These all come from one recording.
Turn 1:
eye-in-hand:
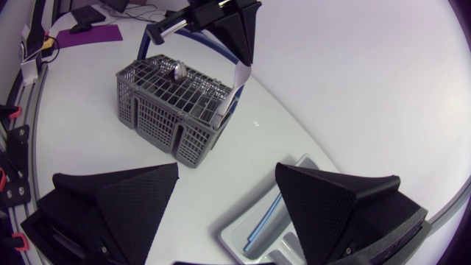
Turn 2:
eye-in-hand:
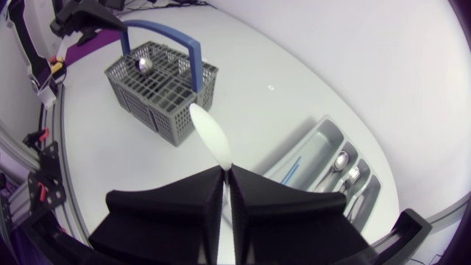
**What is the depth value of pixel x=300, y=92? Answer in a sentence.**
The camera sees pixel x=300, y=92 at a depth of 0.517 m.

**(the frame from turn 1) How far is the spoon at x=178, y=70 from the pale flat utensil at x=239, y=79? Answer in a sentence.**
From the spoon at x=178, y=70 to the pale flat utensil at x=239, y=79 it is 0.146 m.

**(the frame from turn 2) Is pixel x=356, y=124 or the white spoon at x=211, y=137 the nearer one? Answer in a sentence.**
Comparing pixel x=356, y=124 and the white spoon at x=211, y=137, the smaller distance from the camera belongs to the white spoon at x=211, y=137.

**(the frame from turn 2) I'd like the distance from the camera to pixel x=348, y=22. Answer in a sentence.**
In camera coordinates, pixel x=348, y=22 has a depth of 0.392 m.

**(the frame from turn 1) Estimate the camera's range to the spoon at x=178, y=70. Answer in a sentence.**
Seen from the camera, the spoon at x=178, y=70 lies at a depth of 0.306 m.

